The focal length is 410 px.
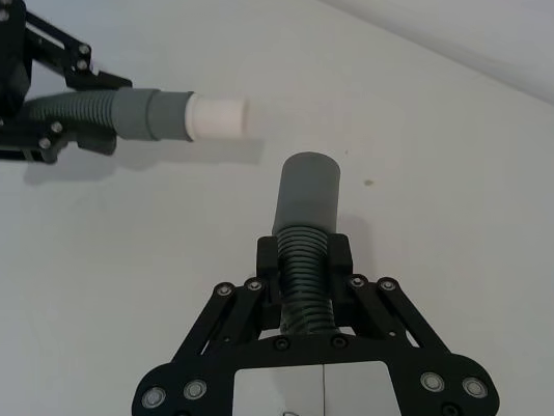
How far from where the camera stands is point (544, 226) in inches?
8.21

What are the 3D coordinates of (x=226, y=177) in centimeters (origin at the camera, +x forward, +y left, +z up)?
(24.9, 3.0, 1.8)

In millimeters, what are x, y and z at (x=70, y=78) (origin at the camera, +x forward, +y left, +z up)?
(199, 100, 63)

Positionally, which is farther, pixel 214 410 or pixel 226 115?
pixel 226 115

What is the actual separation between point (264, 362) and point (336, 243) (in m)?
0.067

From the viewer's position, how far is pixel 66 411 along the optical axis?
0.181 metres

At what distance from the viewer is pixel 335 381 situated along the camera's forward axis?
0.102 meters

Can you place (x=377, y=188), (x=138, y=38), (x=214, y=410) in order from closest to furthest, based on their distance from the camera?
(x=214, y=410)
(x=377, y=188)
(x=138, y=38)

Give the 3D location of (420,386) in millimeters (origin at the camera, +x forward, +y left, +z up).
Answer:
(101, -36, -45)

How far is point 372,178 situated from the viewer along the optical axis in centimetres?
23.8

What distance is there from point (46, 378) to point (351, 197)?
0.177 metres

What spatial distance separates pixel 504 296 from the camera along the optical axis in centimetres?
19.0

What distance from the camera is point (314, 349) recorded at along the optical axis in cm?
11.2

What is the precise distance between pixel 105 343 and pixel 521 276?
0.204 m

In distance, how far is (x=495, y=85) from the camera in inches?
10.86

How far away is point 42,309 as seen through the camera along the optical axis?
211 millimetres

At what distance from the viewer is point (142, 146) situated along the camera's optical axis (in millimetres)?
272

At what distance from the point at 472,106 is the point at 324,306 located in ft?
0.621

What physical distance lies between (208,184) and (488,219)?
16.0 cm

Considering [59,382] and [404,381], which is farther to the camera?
[59,382]

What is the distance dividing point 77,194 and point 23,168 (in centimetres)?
5.1

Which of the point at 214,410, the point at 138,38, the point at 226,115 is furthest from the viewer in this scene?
the point at 138,38
